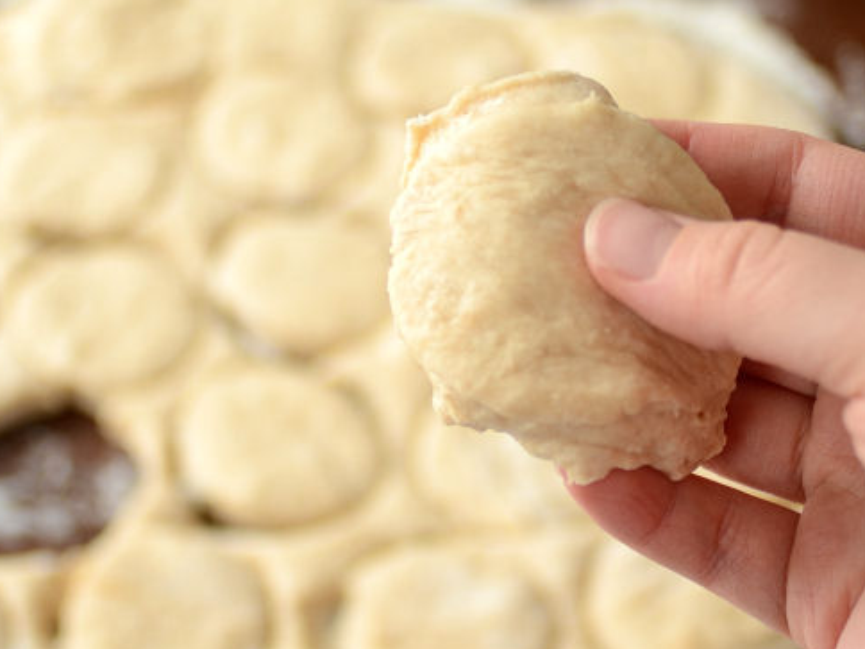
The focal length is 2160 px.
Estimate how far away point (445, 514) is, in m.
0.502
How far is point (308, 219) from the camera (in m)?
0.551
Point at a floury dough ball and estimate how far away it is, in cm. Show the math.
Location: (538, 279)
Endpoints: (470, 90), (624, 465)
Size in the image = √((624 - 470)² + (465 - 90)²) = 405 px
Real size ≈ 7.2 cm
Distance = focal length · real size / size in the image = 2160 · 7.2 / 405 = 38.4 cm
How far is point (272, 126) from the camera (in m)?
0.563
